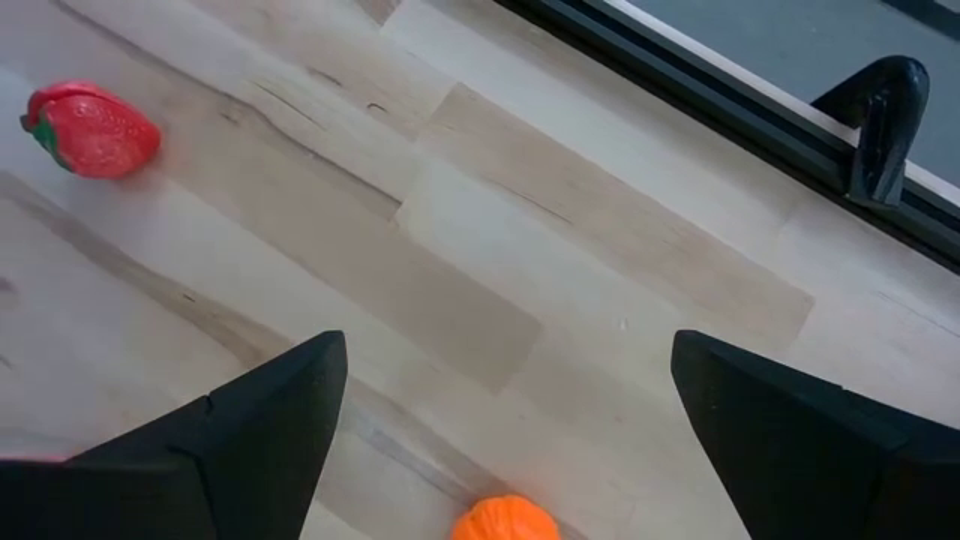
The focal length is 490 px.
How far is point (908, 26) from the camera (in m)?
1.25
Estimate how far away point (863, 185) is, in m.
0.23
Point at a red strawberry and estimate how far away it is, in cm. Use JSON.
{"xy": [87, 126], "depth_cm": 22.6}
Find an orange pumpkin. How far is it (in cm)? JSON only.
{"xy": [504, 518], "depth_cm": 20.8}
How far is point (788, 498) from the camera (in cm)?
7.8
